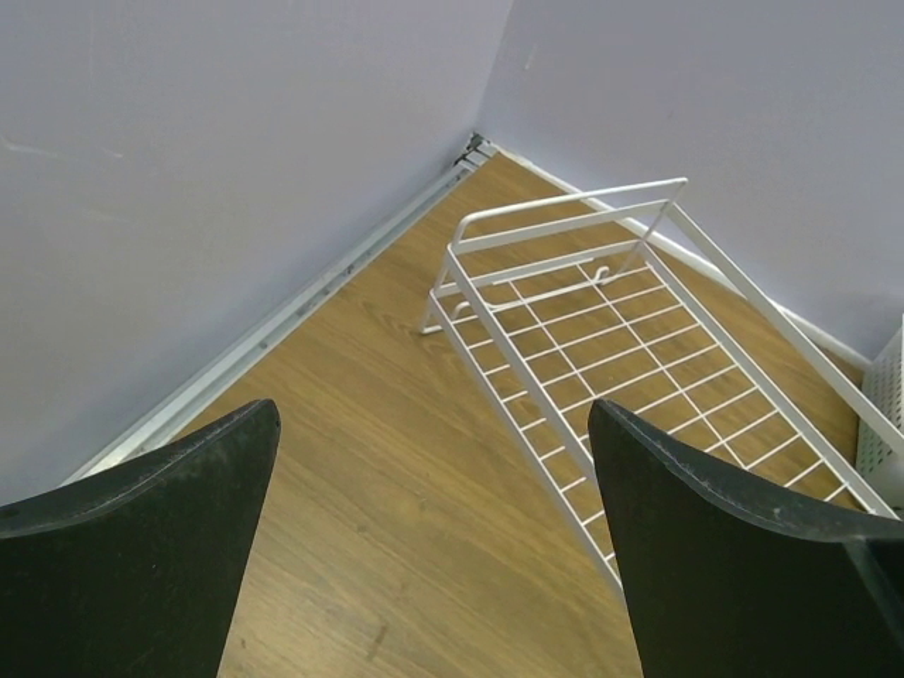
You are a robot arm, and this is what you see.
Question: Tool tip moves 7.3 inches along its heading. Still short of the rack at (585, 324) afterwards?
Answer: Yep.

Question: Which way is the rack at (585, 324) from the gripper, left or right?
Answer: Right.

